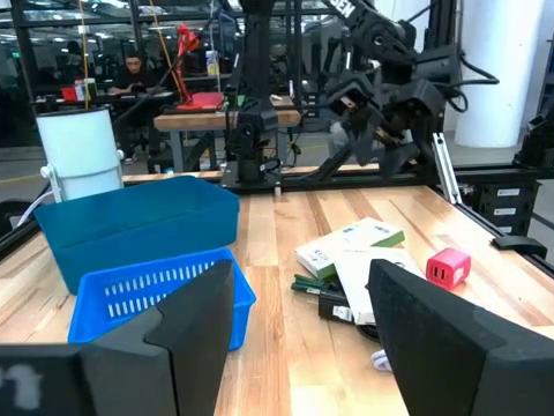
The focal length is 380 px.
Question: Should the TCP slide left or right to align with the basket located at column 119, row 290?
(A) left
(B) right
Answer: A

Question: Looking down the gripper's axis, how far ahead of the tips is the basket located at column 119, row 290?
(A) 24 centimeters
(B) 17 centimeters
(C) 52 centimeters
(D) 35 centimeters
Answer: A

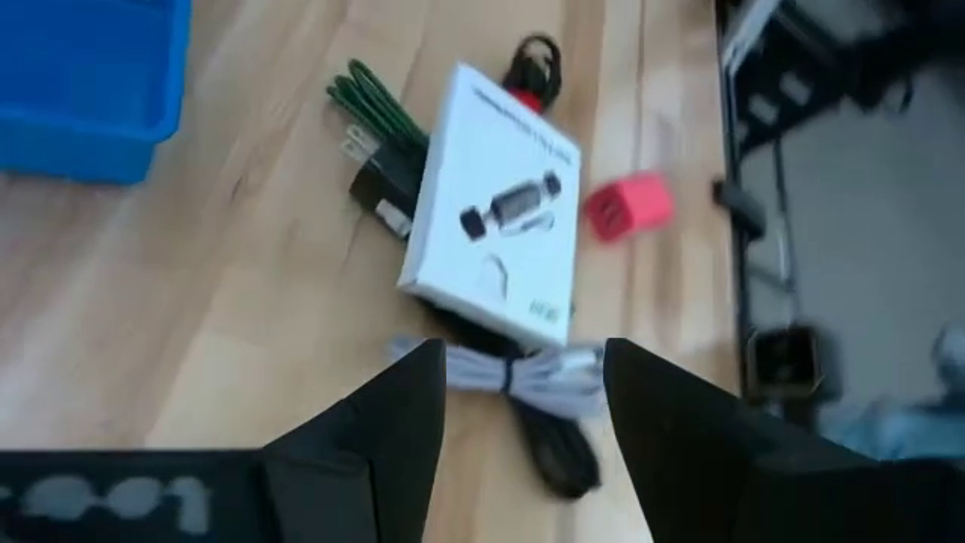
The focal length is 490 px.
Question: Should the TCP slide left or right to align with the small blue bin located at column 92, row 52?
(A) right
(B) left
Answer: B

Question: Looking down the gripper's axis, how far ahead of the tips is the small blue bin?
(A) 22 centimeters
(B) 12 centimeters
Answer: B

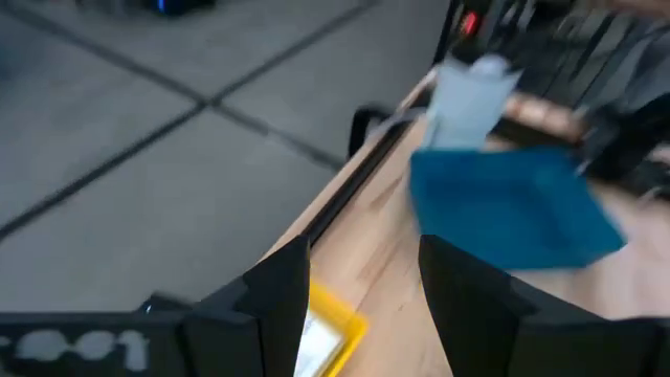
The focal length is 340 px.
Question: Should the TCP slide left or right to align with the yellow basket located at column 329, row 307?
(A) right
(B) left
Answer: B

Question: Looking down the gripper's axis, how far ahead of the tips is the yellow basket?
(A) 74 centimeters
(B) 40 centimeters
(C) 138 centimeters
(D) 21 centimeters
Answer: D

